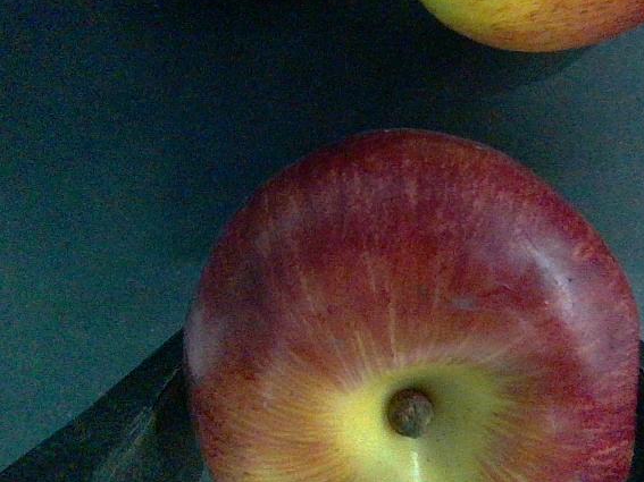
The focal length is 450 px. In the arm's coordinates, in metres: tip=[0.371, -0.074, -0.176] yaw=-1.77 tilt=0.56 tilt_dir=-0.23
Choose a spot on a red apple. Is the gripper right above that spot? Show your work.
Red apple: pixel (415, 315)
Where the gripper would land: (399, 318)
Offset right in the picture ~ -0.002 m
Offset up in the picture ~ 0.007 m
Picture right, in the arm's axes = (cos(yaw), sin(yaw)) = (cos(-1.77), sin(-1.77)) = (-0.198, -0.980)
Picture up, in the arm's axes = (-sin(yaw), cos(yaw)) = (0.980, -0.198)
Move = offset right * picture right + offset up * picture up = -0.002 * (-0.198, -0.980) + 0.007 * (0.980, -0.198) = (0.007, 0.001) m
Goal = tip + move = (0.371, -0.074) + (0.007, 0.001) = (0.378, -0.073) m
Distance to move = sqrt(0.007**2 + 0.001**2) = 0.007 m
Lined up (within 0.02 m)? 0.007 < 0.02, so yes
